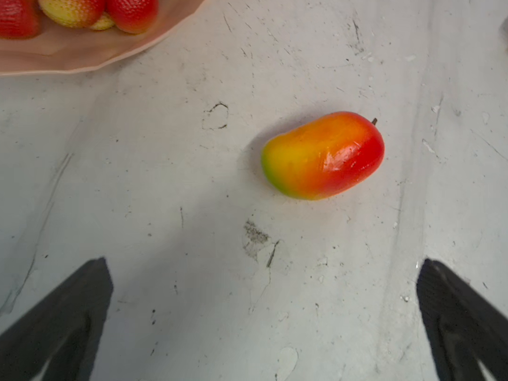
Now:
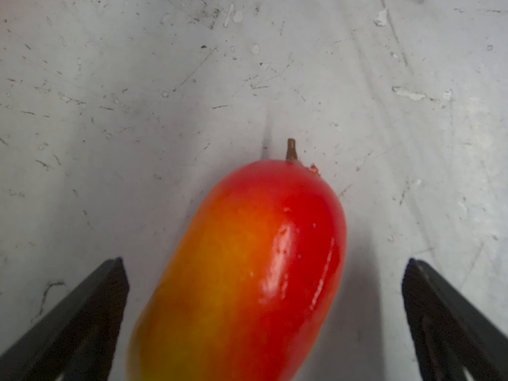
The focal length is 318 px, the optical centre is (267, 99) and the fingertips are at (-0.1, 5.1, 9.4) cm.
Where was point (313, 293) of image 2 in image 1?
[355, 172]
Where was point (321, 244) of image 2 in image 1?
[368, 160]
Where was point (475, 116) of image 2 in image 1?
[451, 176]
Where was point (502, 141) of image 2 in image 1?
[456, 193]
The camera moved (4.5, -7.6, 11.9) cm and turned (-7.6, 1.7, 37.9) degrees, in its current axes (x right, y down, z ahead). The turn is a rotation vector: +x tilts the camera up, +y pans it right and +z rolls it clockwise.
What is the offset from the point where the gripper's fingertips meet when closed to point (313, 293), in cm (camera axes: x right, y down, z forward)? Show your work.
In image 1: (355, 172)
Lens distortion: small
Without the rotation = (355, 172) rotated by (7.6, -1.7, -37.9) degrees = (357, 66)
Shift in y = 66 − 293 = -227 px
Pixels from centre = 66 − 99 = -33 px
Depth = (focal length × move down − pixels from centre × move ahead) ÷ shift = (318 × (-7.6) − (-33) × 11.9) ÷ (-227) = (-2416.8 − (-392.7)) ÷ (-227) = -2024.1 ÷ (-227) = 8.9 cm
Right of the camera ≈ 1.3 cm
Down from the camera ≈ 5.1 cm
From the fingertips = (right, down, depth) − fingertips = (1.3, 5.1, 8.9) − (-0.1, 5.1, 9.4) = (1.4, 0.0, -0.5) cm
If I closed now, would that point be between the fingertips? yes
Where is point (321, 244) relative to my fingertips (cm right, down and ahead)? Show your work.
In image 1: (368, 160)
Lens distortion: small
Without the rotation = (368, 160) rotated by (7.6, -1.7, -37.9) degrees = (361, 49)
Shift in y = 49 − 244 = -195 px
Pixels from centre = 49 − 99 = -50 px
Depth = (focal length × move down − pixels from centre × move ahead) ÷ shift = (318 × (-7.6) − (-50) × 11.9) ÷ (-195) = (-2416.8 − (-595)) ÷ (-195) = -1821.8 ÷ (-195) = 9.3 cm
Right of the camera ≈ 1.6 cm
Down from the camera ≈ 4.0 cm
From the fingertips = (right, down, depth) − fingertips = (1.6, 4.0, 9.3) − (-0.1, 5.1, 9.4) = (1.7, -1.1, -0.1) cm
If I closed now, would that point be between the fingertips? maybe
